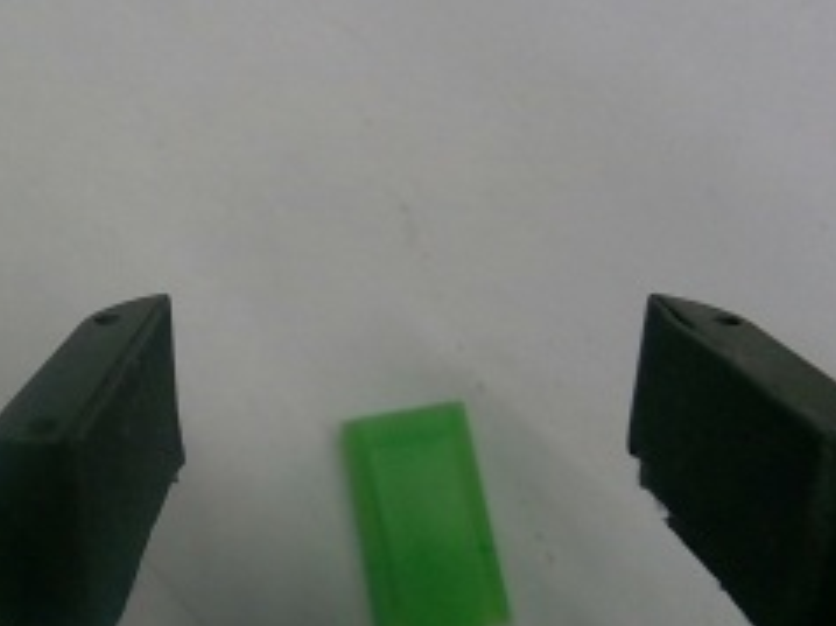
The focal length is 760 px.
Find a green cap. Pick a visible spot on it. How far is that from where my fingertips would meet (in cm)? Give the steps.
Where the fingertips would meet: at (397, 362), depth ≈ 11.2 cm
Green cap: at (435, 578), depth ≈ 12.9 cm
Ahead = object depth - fingertip depth = 12.9 - 11.2 = 1.7 cm
Right of the fingertips ≈ 0.8 cm
Down from the fingertips ≈ 3.8 cm
Distance = √(ahead² + right² + down²) = √(1.7² + 0.8² + 3.8²) = 4.2 cm
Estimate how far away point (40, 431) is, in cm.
7.1
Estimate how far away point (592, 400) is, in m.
0.15
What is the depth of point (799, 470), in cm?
7.2
